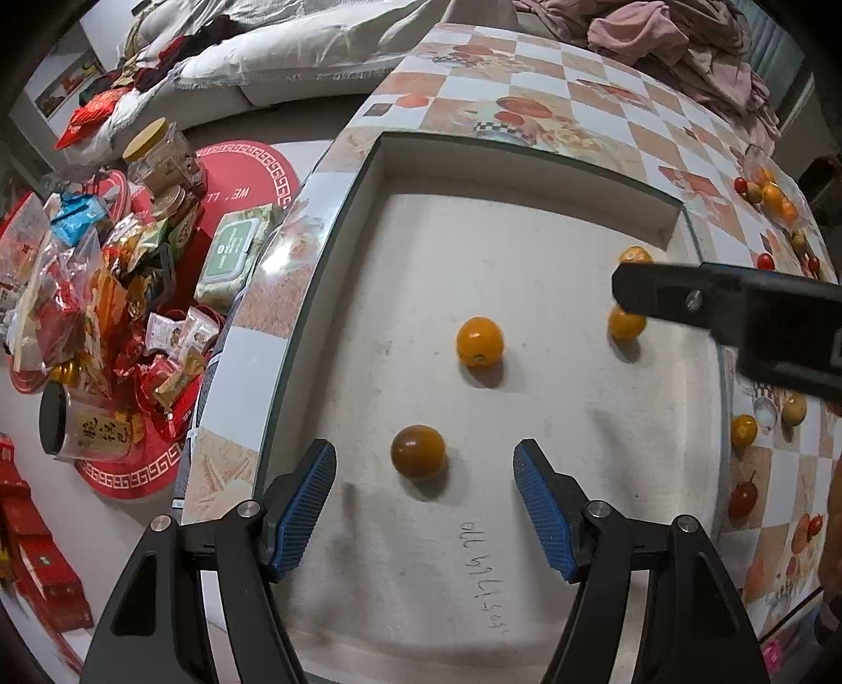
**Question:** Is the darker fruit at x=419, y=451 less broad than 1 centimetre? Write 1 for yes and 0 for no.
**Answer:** 0

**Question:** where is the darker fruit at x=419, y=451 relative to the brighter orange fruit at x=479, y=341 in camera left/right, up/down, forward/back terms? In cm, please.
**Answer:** left by 2.6, down by 4.3, back by 1.5

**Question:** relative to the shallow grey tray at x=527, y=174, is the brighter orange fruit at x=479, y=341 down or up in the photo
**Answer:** down

